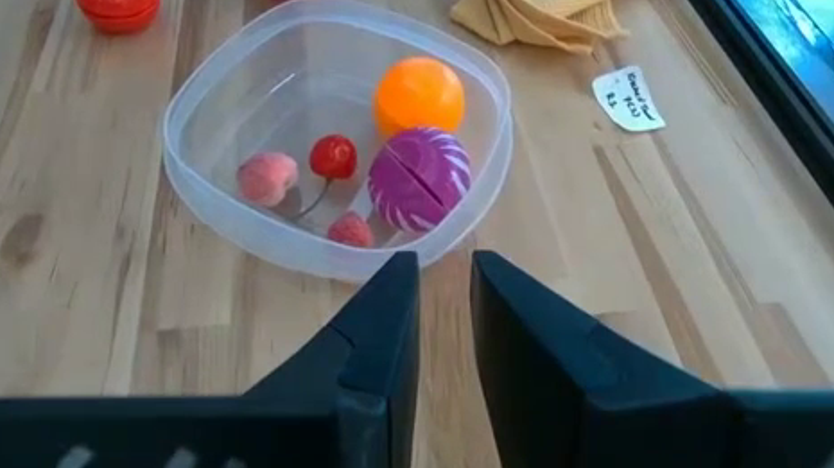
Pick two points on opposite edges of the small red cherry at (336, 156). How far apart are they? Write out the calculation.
Real size: about 2.6 cm
Edge pixels: (309, 156), (356, 156)
Apparent size = 356 - 309 = 47 px
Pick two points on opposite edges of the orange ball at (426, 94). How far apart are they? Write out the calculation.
Real size: about 5.4 cm
Edge pixels: (373, 99), (464, 92)
Apparent size = sqrt((464 - 373)^2 + (99 - 92)^2) = 91 px
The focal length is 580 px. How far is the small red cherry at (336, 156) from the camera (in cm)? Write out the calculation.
Depth = focal length * real size / apparent size = 580 * 2.6 / 47 = 32.1 cm
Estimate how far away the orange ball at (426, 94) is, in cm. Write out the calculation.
Depth = focal length * real size / apparent size = 580 * 5.4 / 91 = 34.4 cm
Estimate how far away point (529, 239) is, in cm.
33.3
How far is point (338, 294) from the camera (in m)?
0.301
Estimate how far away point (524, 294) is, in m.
0.084
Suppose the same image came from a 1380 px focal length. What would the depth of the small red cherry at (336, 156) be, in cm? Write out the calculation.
Depth = focal length * real size / apparent size = 1380 * 2.6 / 47 = 76.3 cm
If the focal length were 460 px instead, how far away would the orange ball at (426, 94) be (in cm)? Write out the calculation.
Depth = focal length * real size / apparent size = 460 * 5.4 / 91 = 27.3 cm
